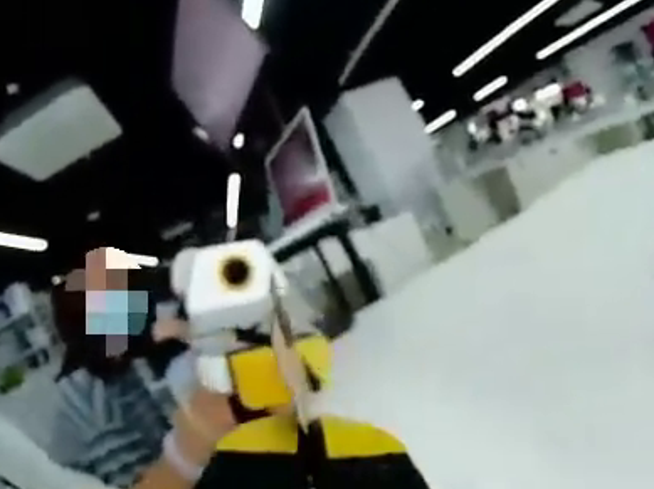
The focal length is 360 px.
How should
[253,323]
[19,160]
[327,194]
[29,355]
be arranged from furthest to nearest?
1. [29,355]
2. [19,160]
3. [327,194]
4. [253,323]

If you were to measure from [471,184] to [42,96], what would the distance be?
396.0cm

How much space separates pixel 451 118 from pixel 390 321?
5205 mm

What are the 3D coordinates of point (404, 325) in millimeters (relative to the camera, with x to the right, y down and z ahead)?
(104, 107, 463)

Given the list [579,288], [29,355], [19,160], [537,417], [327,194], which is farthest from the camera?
[29,355]

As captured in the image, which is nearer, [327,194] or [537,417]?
[537,417]

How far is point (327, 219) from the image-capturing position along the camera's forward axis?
76.4cm

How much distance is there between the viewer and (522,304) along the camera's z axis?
0.337 m

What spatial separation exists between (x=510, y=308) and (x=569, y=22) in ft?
18.164

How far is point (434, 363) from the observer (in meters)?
0.321

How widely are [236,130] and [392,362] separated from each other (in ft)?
2.567

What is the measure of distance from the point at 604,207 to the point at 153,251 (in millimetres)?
5611

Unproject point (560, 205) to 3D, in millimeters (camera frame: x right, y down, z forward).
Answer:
(481, -84, 621)

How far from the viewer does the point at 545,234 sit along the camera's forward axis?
50.9cm

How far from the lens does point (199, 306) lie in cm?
23.8

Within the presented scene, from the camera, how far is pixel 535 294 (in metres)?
0.342

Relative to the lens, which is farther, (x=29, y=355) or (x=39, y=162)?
(x=29, y=355)

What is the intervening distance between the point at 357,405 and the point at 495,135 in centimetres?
510.5

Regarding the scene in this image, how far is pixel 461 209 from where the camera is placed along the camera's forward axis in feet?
12.340

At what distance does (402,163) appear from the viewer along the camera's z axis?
4610 mm

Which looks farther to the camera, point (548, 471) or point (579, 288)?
point (579, 288)

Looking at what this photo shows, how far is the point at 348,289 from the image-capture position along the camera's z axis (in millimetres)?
1965

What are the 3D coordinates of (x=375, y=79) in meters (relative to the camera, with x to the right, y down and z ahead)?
(0.723, -2.415, 4.817)
